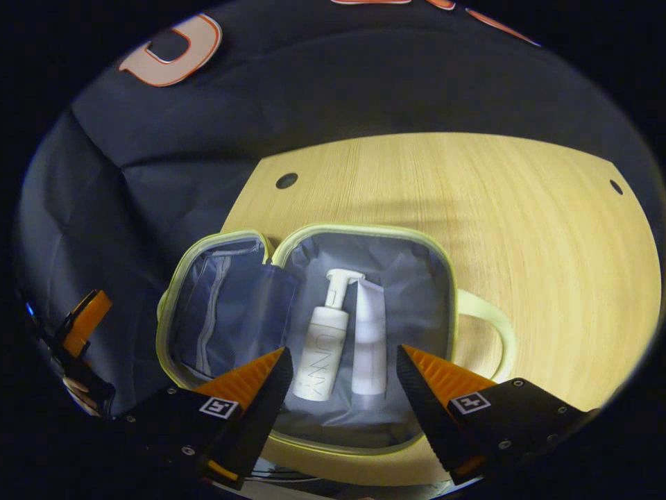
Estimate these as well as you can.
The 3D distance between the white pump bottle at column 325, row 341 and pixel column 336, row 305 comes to 4.7 centimetres.
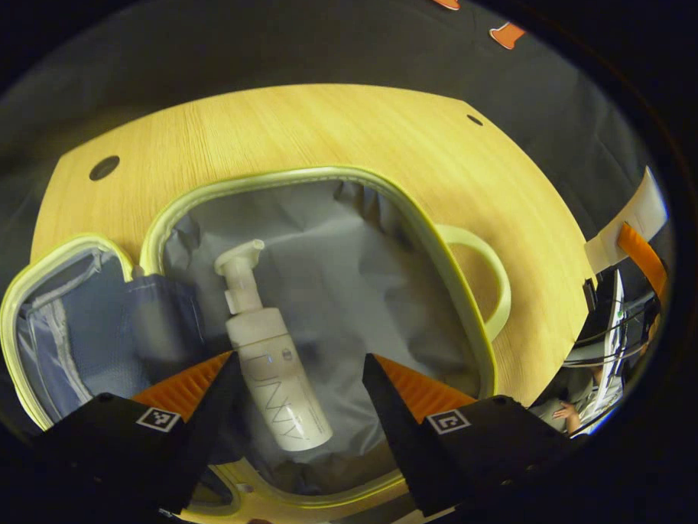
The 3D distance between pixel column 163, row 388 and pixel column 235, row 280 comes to 10.6 centimetres.
